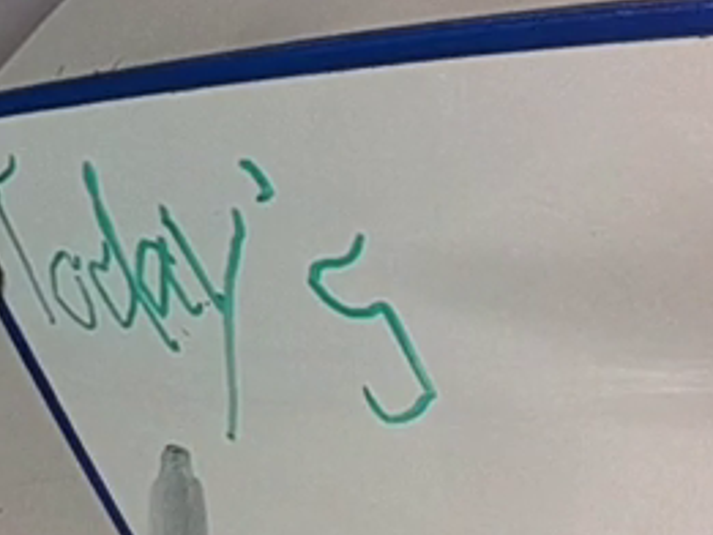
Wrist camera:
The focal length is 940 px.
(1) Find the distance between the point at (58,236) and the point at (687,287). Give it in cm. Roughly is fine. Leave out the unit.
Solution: 15
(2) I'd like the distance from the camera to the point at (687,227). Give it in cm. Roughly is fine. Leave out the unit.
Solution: 16
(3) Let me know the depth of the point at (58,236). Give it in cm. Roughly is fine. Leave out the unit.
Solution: 23
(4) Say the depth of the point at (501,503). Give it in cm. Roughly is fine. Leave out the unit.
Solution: 22
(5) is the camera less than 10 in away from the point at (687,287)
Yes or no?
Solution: Yes
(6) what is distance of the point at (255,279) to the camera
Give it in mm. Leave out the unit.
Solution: 210
